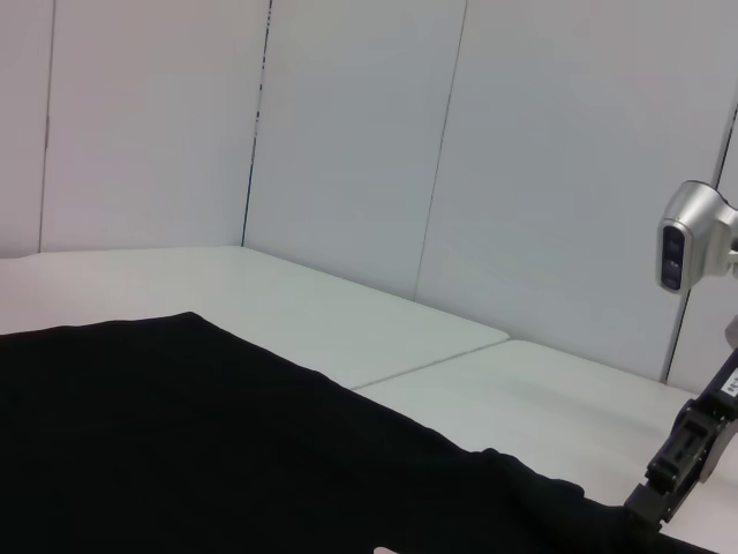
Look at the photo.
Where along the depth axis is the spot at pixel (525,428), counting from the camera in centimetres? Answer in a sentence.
In this image, the depth of the spot at pixel (525,428) is roughly 67 centimetres.
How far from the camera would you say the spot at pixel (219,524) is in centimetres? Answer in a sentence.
From where the picture was taken, the spot at pixel (219,524) is about 43 centimetres away.
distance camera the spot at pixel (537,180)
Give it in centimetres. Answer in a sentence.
As far as I can tell, the spot at pixel (537,180) is 96 centimetres from the camera.
